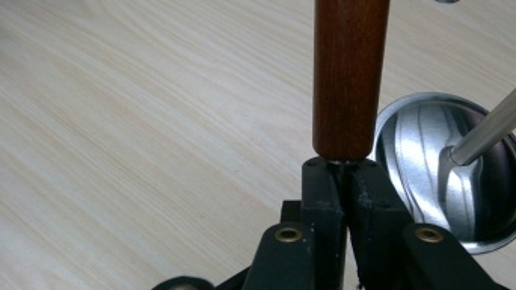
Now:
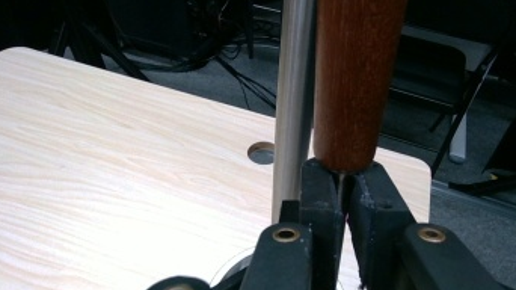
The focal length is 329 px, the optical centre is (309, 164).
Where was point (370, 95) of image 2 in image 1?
on the gripper
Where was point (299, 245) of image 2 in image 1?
on the gripper
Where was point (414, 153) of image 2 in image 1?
out of view
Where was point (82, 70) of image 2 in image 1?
out of view
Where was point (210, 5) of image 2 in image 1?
out of view
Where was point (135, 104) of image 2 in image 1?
out of view
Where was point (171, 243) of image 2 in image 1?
hidden
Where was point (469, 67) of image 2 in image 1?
out of view
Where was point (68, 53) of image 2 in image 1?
out of view
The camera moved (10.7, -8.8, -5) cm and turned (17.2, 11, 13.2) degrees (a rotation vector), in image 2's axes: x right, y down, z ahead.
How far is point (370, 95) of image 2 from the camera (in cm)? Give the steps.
In image 1: it moves with the camera, so can't triangulate
Estimated depth ≈ 8.4 cm
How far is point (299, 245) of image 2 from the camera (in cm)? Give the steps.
In image 1: it moves with the camera, so can't triangulate
Estimated depth ≈ 7.0 cm
